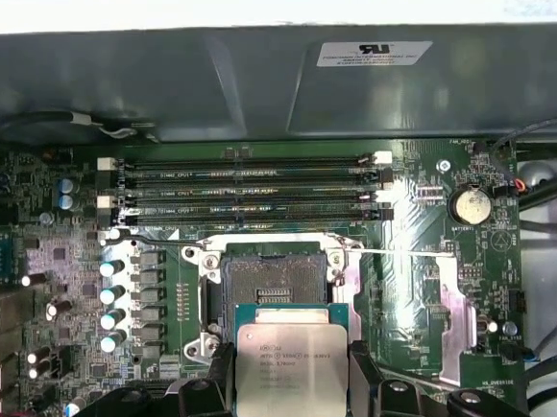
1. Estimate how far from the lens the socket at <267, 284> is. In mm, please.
214 millimeters.
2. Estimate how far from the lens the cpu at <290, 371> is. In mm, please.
146 millimeters.
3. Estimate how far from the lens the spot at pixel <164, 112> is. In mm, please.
166 millimeters.
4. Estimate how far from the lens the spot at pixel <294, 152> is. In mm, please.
217 millimeters.
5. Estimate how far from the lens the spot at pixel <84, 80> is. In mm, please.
128 millimeters.
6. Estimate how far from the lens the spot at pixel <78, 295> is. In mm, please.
212 millimeters.
